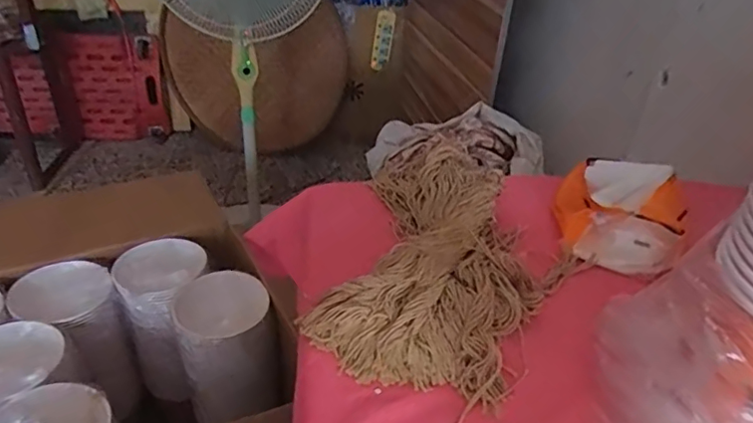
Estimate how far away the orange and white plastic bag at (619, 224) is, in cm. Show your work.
Endpoints: (553, 213), (686, 213)
Real size ≈ 14.3 cm
Size in the image = 686 − 553 = 133 px
Focal length ≈ 560 px
Distance = focal length × real size ÷ size in the image = 560 × 14.3 ÷ 133 = 60.2 cm
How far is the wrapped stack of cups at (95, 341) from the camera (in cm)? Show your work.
Endpoints: (19, 278), (143, 396)
Real size ≈ 31.7 cm
Size in the image = √((143 − 19)² + (396 − 278)²) = 171 px
Distance = focal length × real size ÷ size in the image = 560 × 31.7 ÷ 171 = 103.8 cm
